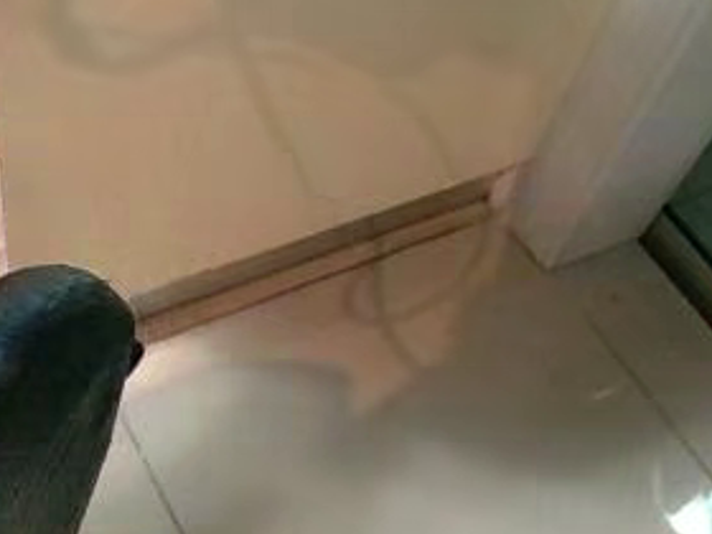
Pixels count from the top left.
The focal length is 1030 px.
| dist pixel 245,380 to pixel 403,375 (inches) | 5.5 |
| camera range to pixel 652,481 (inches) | 35.6 |
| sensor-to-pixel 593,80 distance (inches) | 36.5 |
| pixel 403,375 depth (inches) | 36.5 |
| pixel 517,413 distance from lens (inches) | 36.3 |
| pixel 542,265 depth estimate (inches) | 39.7 |
